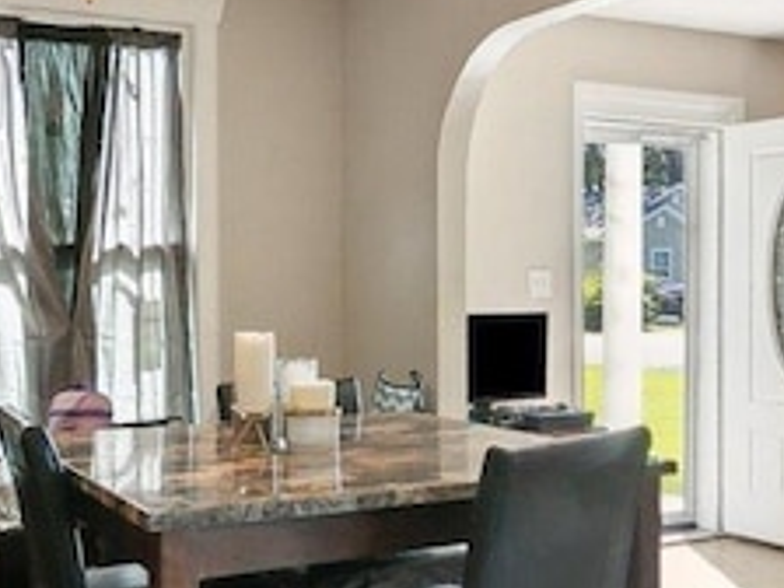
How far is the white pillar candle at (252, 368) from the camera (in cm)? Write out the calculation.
Edges: (254, 330), (254, 416)
Actual size ~ 19.0 cm
Apparent size = 416 - 330 = 86 px
Focal length ~ 1120 px
Depth = focal length * actual size / apparent size = 1120 * 19.0 / 86 = 247.4 cm
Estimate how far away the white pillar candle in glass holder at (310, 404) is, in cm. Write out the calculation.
Edges: (307, 359), (313, 447)
Actual size ~ 19.0 cm
Apparent size = sqrt((313 - 307)**2 + (447 - 359)**2) = 88 px
Depth = focal length * actual size / apparent size = 1120 * 19.0 / 88 = 241.8 cm
